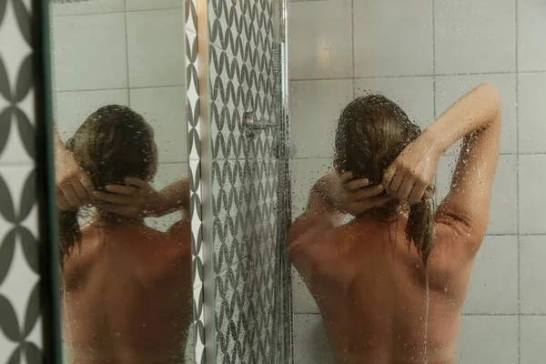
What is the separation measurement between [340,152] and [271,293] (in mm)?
350

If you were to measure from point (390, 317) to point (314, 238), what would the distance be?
24 centimetres

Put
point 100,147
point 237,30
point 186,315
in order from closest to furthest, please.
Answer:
point 100,147 < point 186,315 < point 237,30

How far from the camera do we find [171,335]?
2.72 ft

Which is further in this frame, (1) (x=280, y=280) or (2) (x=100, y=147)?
(1) (x=280, y=280)

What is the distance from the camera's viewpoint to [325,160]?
50.1 inches

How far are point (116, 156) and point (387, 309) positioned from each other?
2.69 ft

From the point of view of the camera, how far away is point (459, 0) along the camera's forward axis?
122 centimetres

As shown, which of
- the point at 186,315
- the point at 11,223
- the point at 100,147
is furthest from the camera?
the point at 186,315

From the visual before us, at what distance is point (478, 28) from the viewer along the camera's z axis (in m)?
1.22

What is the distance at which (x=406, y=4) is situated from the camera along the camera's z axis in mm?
1219

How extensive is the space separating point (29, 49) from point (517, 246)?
43.2 inches

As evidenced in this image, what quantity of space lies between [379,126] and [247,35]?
34cm

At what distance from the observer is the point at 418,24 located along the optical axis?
47.8 inches

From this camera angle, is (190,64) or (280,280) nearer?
(190,64)

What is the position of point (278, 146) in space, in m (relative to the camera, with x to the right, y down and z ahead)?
(0.01, -0.08, 1.30)

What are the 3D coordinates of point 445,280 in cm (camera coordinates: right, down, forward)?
(38, 22, 127)

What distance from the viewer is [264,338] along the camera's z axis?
1281 mm

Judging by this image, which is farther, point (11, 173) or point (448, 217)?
point (448, 217)

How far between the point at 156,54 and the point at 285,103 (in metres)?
0.54

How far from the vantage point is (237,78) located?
3.70 ft

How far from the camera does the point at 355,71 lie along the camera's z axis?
1.24 metres

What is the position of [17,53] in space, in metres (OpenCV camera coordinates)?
(-0.21, -0.10, 0.47)
